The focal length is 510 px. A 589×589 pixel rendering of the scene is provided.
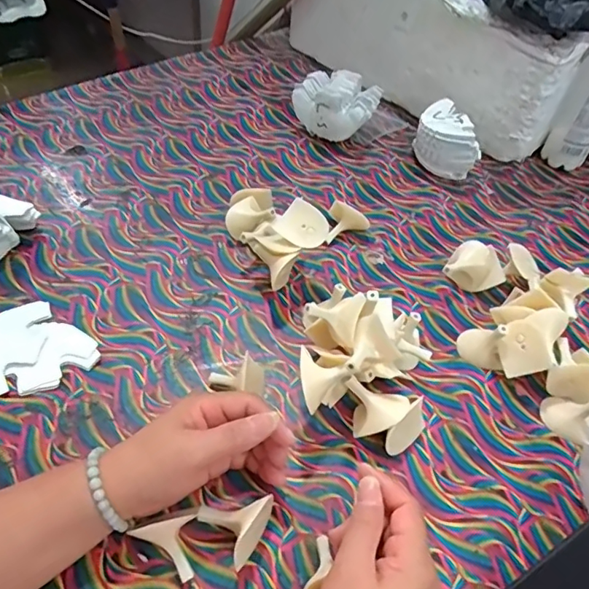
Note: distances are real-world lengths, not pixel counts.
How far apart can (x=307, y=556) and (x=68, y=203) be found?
46.8cm

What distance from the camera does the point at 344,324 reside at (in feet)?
1.386

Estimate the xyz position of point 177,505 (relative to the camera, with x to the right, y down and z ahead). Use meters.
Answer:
(-0.088, 0.159, 0.387)

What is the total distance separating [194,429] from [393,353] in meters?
0.172

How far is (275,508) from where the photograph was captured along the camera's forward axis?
396mm

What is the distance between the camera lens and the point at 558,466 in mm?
442

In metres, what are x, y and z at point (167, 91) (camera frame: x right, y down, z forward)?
(-0.195, -0.312, 0.787)

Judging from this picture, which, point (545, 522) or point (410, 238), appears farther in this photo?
point (410, 238)

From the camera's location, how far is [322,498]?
40.7cm

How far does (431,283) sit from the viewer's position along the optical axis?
0.568 meters

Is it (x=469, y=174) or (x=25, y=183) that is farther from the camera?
(x=469, y=174)

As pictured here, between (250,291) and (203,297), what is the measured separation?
4.9cm

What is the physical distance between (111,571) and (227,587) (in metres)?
0.083

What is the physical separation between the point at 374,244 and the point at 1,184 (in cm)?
46.0

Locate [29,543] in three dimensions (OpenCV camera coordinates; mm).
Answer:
(-168, 158, 325)

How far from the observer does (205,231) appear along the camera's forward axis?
1.933ft

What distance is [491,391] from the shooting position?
485mm

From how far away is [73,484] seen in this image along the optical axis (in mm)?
338

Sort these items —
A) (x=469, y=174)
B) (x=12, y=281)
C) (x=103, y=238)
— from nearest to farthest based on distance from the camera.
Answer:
(x=12, y=281), (x=103, y=238), (x=469, y=174)

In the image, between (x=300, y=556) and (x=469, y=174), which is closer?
(x=300, y=556)

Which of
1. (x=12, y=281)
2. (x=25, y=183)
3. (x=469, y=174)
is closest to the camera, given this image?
(x=12, y=281)

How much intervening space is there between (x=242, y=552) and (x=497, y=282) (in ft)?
1.216

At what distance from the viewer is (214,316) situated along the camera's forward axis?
51.1cm
